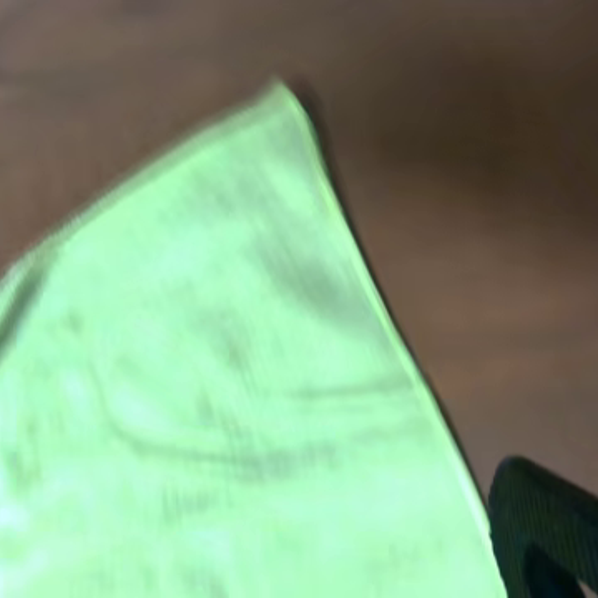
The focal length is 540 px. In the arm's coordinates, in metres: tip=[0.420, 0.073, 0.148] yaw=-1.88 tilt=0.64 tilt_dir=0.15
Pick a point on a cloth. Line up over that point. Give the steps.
Cloth: pixel (171, 391)
Where the gripper would land: (336, 420)
Gap right in the image ≈ -0.080 m
Gap up in the image ≈ 0.012 m
Image right, in the arm's axes = (cos(yaw), sin(yaw)) = (cos(-1.88), sin(-1.88)) = (-0.304, -0.953)
Image up, in the arm's axes = (-sin(yaw), cos(yaw)) = (0.953, -0.304)
Move = gap right × image right + gap up × image up = -0.080 × (-0.304, -0.953) + 0.012 × (0.953, -0.304) = (0.036, 0.073) m
New position = tip + move = (0.420, 0.073) + (0.036, 0.073) = (0.456, 0.146) m
Length of the move = √(0.036² + 0.073²) = 0.081 m
Lined up already (within 0.02 m)? 0.081 ≥ 0.02, so no
